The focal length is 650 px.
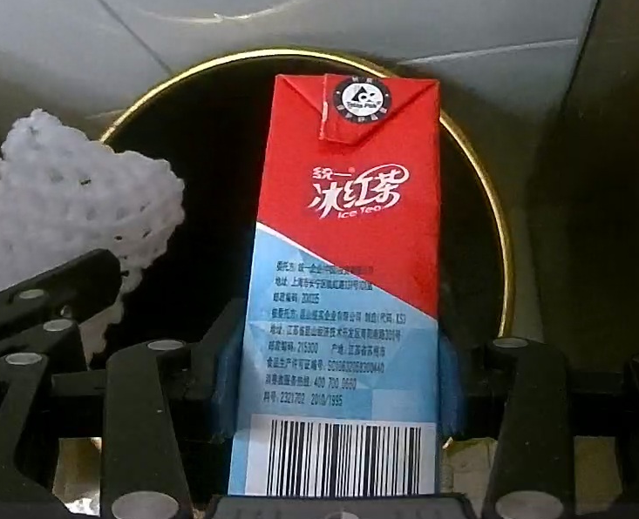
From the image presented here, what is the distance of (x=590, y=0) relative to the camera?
0.875 feet

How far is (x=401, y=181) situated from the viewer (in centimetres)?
13.2

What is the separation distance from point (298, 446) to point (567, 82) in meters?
0.31

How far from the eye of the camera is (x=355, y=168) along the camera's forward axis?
134mm

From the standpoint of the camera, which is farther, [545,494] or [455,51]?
[455,51]

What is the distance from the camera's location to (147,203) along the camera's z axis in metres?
0.20

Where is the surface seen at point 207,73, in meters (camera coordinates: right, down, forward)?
(-0.053, -0.086, 0.294)

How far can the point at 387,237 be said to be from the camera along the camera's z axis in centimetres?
12.9

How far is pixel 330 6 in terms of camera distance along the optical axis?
271 millimetres

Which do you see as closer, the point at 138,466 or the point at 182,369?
the point at 138,466

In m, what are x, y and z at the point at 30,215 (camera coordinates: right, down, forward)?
(-0.083, -0.011, 0.174)

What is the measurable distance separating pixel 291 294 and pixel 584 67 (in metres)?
0.26

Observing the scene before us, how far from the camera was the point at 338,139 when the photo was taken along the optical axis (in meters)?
0.13

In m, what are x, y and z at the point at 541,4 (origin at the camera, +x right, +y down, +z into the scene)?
(0.103, -0.115, 0.272)

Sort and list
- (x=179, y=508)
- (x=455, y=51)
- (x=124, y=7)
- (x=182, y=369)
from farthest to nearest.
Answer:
(x=455, y=51) → (x=124, y=7) → (x=182, y=369) → (x=179, y=508)

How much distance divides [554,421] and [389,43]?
0.26m

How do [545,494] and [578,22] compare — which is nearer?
[545,494]

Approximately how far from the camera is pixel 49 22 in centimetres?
26.2

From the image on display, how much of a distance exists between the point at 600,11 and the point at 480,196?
10.8 centimetres

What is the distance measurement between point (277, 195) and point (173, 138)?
0.21 meters

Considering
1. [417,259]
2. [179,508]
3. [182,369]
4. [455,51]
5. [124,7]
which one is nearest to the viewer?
[179,508]

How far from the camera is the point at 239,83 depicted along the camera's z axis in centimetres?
30.3

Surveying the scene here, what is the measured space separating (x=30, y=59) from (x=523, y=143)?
330 mm
